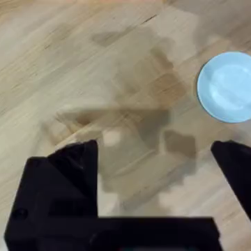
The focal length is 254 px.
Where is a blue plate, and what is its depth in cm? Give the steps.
Location: (233, 88)
Edges: (233, 52), (233, 122)
Apparent size = 122 - 52 = 70 px
True size ≈ 11.4 cm
Depth = focal length × true size / apparent size = 254 × 11.4 / 70 = 41.4 cm
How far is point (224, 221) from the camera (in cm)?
40.8
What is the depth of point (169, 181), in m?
0.412
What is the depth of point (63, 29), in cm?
42.7
